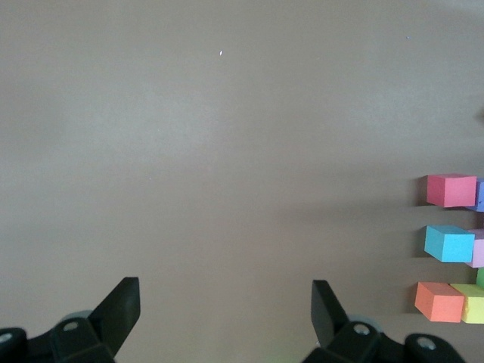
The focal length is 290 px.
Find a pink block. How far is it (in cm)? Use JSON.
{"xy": [448, 189], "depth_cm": 56.8}
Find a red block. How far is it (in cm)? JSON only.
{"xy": [439, 302], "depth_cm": 60.3}
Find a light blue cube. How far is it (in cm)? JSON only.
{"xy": [449, 243], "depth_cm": 58.3}
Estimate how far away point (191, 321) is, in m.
0.691
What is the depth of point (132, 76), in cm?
61.5
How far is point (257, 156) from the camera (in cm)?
63.0
